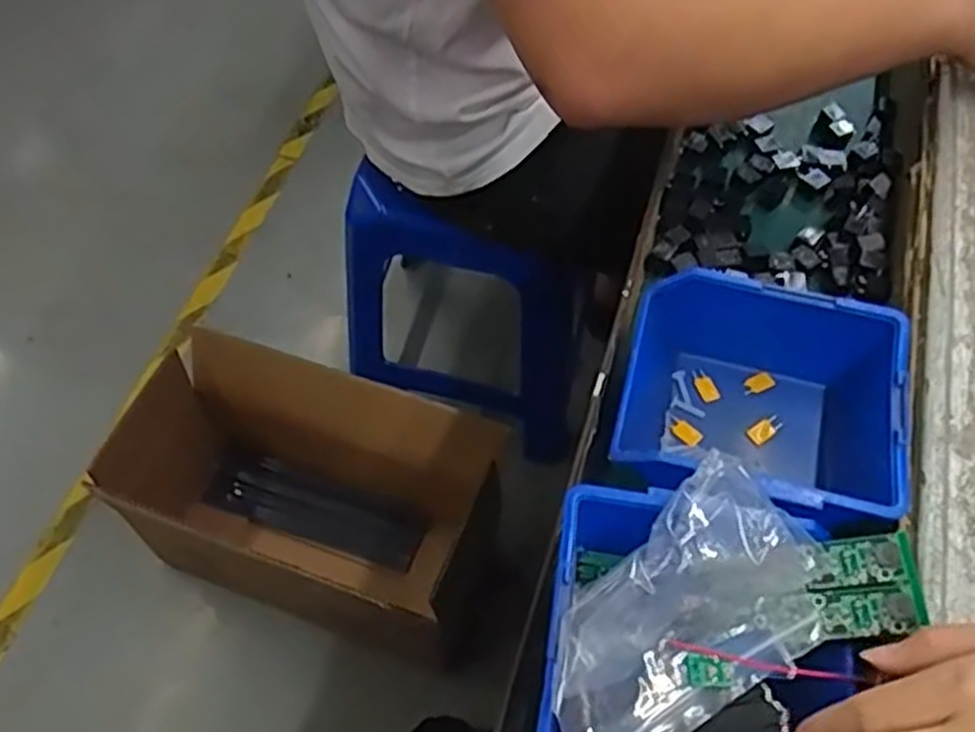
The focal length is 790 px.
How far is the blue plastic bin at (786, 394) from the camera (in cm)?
42.8
